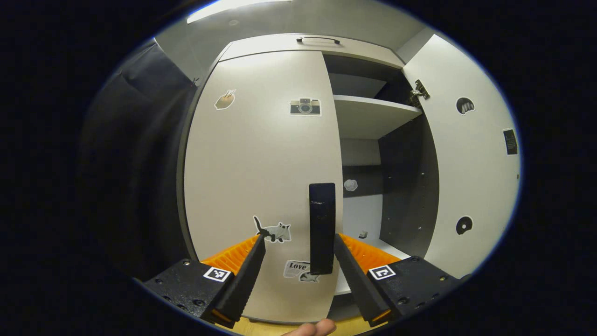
**Taking 19 inches as the threshold, is the shelf at x=373, y=114 beyond it from the camera?
[a] Yes [b] No**
b

**How far off is point x=300, y=245 from whoever took this picture?
[a] 2.7 inches [b] 4.4 inches [c] 7.2 inches [d] 11.7 inches**
c

**How far is the shelf at x=373, y=114 away from point x=249, y=276?
[a] 15.0 inches [b] 154.0 inches [c] 32.6 inches [d] 70.8 inches**
a

**How far into the scene is point x=326, y=118, counting from the camera?
[a] 8.0 inches [b] 4.1 inches**
a

**Looking at this photo, is point x=325, y=119 or point x=249, y=276 farther from where the picture was taken?
[a] point x=249, y=276 [b] point x=325, y=119**
b

**So how far away from us is point x=213, y=103 in this picture?
[a] 7.9 inches [b] 4.6 inches**
a

**1.5 inches — is point x=246, y=276 closer than that to the camera?
[a] Yes [b] No**
b

**is point x=229, y=226 closer than 3.7 inches to the camera
[a] No [b] Yes**
a

